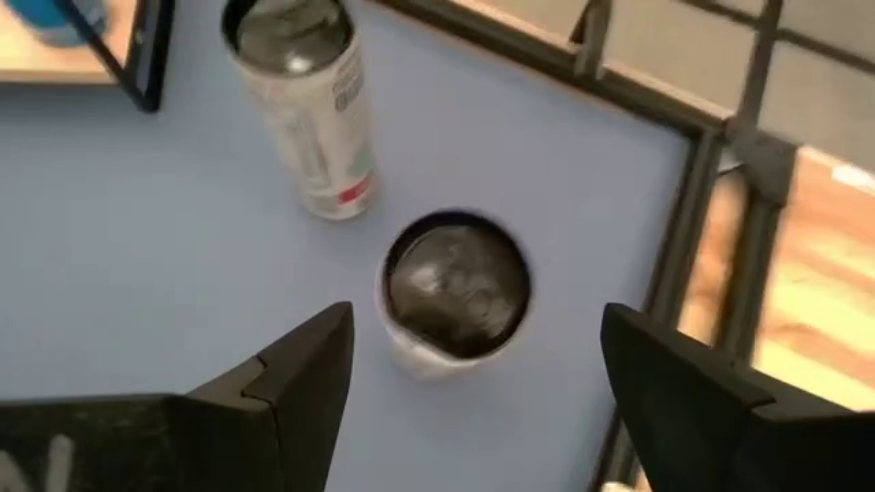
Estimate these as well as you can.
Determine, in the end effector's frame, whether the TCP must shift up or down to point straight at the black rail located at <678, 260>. down
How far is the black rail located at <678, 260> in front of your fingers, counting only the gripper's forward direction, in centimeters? about 17.6 centimeters
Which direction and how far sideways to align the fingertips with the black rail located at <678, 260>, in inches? right: 5.7 inches
